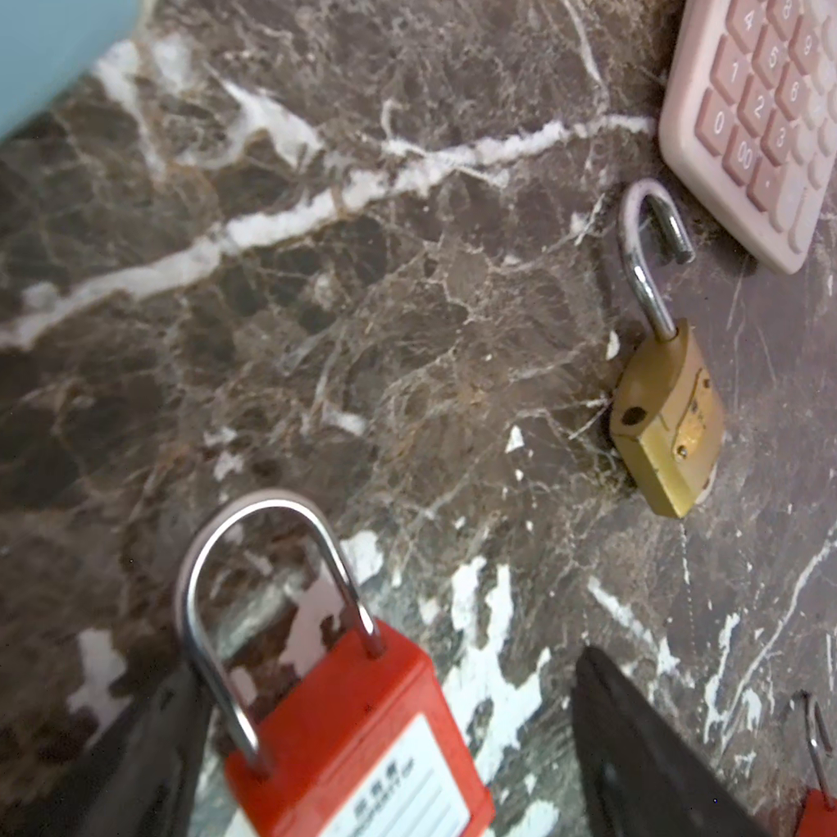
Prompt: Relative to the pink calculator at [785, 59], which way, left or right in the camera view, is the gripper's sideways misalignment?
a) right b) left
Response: b

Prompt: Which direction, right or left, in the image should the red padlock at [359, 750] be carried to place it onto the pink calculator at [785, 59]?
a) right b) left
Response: a

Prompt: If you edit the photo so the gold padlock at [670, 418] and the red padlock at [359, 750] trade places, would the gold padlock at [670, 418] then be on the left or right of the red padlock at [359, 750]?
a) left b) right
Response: a

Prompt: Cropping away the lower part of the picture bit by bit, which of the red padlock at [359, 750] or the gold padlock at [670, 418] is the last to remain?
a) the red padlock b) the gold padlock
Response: b

